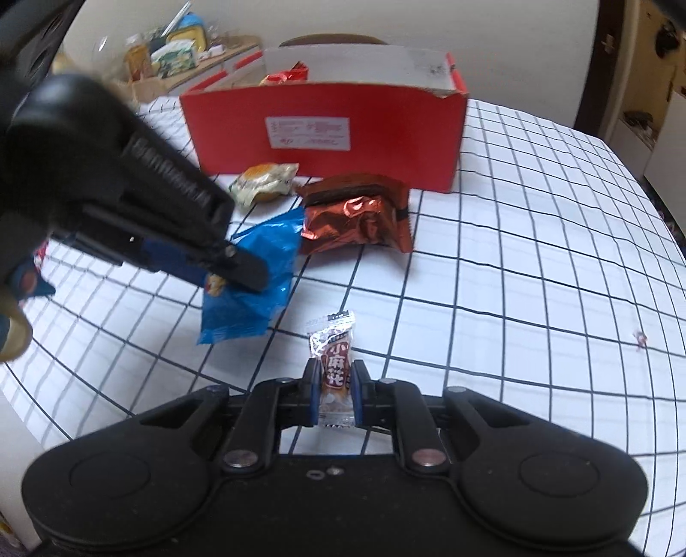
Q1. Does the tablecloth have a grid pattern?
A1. Yes, the tablecloth has a pattern of dark grid lines.

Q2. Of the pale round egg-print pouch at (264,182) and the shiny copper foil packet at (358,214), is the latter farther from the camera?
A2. No

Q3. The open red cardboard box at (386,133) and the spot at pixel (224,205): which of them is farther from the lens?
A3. The open red cardboard box at (386,133)

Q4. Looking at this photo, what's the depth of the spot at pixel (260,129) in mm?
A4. 271 millimetres

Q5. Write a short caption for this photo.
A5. Black grippers work among wrapped snacks on a checked tablecloth in front of a red box.

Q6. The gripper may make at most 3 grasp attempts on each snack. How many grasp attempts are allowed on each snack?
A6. 3 attempts

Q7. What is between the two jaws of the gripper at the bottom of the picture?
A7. A small wrapped snack

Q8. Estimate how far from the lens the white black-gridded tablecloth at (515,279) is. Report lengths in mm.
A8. 222 millimetres

